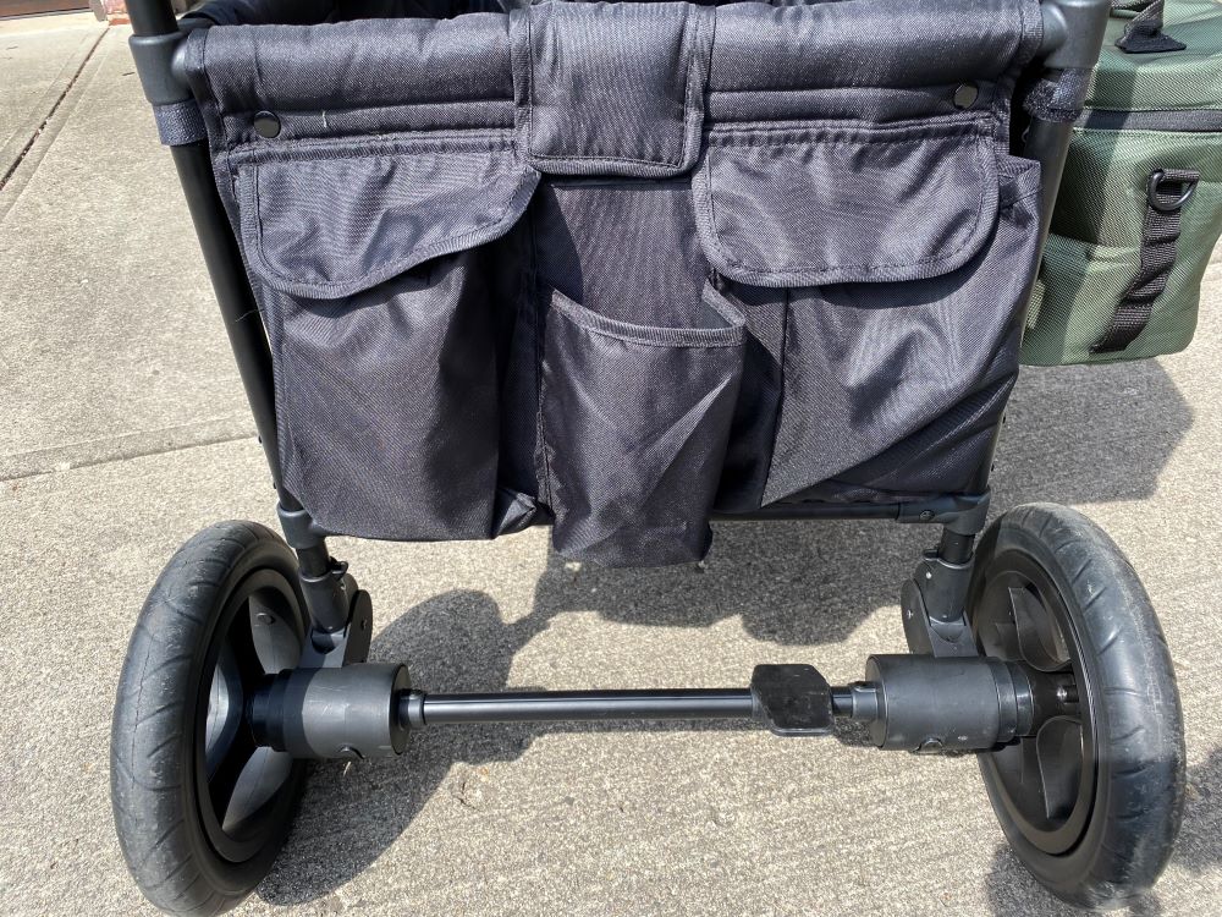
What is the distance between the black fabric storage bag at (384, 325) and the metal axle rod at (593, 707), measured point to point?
12.1 inches
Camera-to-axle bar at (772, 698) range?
37.1 inches
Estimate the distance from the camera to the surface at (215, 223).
32.9 inches
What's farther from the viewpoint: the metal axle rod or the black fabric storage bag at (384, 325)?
the metal axle rod
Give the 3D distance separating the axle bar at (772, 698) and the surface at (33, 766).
22.1 inches
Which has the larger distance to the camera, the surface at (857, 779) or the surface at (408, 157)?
the surface at (857, 779)
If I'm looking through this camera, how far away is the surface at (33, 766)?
42.5 inches
